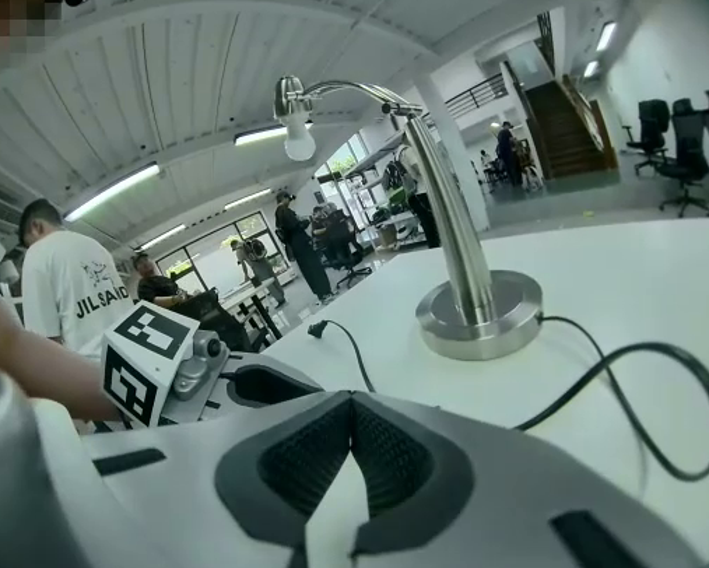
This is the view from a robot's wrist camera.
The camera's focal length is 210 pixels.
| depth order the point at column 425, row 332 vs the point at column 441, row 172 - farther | The point at column 425, row 332. |
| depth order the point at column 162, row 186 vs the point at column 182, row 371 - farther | The point at column 162, row 186. |
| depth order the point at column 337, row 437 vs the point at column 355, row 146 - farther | The point at column 355, row 146. |
